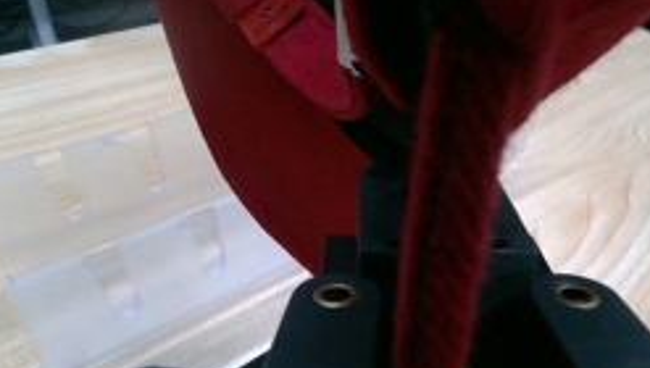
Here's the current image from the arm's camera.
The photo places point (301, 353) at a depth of 2.6 inches.
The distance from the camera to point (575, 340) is 2.6 inches.
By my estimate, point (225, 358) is 13.8 inches from the camera.
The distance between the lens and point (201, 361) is 13.7 inches.
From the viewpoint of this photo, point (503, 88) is 2.2 inches away.
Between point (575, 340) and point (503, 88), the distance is 1.2 inches.
